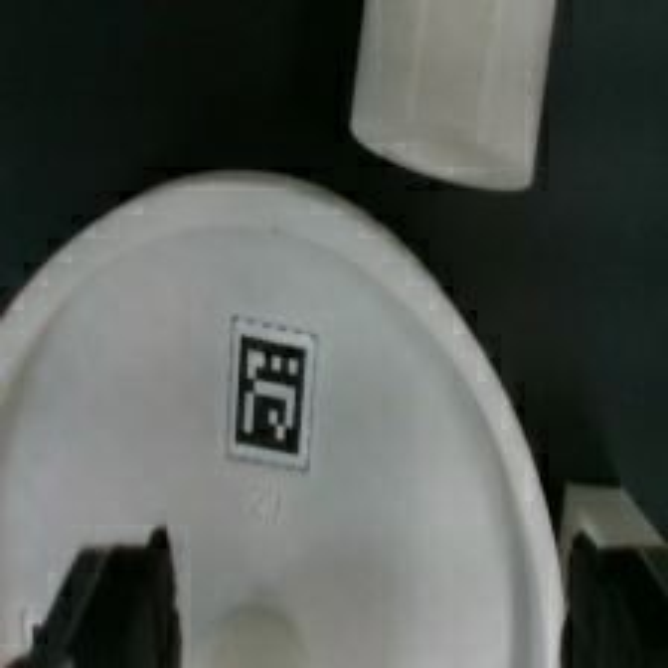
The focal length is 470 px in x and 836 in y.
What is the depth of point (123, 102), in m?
0.133
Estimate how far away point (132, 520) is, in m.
0.147
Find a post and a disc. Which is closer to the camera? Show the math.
Post: at (454, 84), depth ≈ 10.0 cm
Disc: at (180, 329), depth ≈ 13.9 cm
Depths: 10.0 < 13.9
Answer: post
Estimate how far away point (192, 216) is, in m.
0.123
